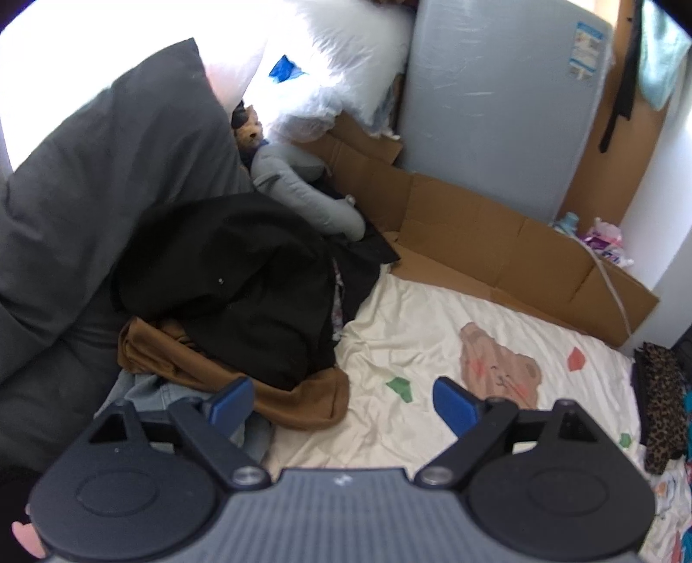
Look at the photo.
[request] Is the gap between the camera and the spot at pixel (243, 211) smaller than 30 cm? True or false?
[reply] false
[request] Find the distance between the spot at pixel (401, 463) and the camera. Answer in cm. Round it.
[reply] I'd estimate 44 cm.
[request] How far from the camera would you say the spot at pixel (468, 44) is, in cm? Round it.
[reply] Around 47 cm.
